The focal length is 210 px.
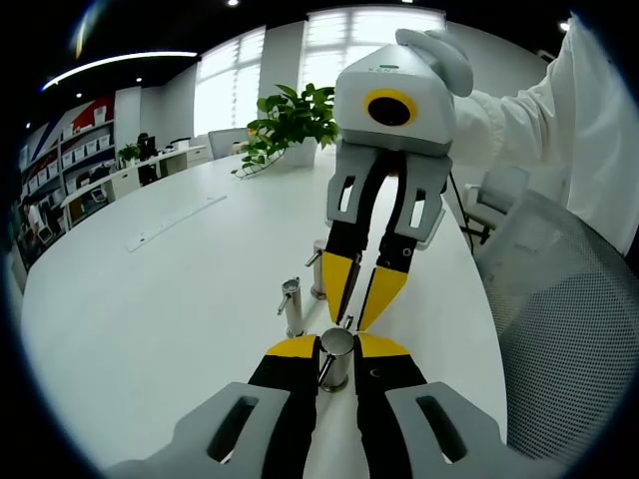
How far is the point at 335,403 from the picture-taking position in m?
0.126

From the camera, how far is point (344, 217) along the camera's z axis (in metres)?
0.137

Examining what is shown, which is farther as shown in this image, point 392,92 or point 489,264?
point 489,264

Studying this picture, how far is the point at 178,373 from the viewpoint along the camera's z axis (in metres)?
0.120

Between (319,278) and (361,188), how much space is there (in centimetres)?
11.1

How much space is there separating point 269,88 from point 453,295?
3.219m

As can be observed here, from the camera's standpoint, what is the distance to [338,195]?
0.141 metres

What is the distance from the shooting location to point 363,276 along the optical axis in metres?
0.261

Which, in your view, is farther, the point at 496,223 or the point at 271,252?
the point at 496,223

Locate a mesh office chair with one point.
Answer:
[570, 299]

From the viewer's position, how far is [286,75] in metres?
2.118

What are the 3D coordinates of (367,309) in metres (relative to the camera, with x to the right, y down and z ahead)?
(0.023, 0.043, 0.128)

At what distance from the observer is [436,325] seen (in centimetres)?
19.4

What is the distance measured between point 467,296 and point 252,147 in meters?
0.823

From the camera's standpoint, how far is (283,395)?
0.053 metres

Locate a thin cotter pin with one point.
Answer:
(346,322)

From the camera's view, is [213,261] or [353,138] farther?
[213,261]

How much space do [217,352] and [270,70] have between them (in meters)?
3.317

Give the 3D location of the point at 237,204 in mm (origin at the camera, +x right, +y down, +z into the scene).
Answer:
(-222, -89, 449)
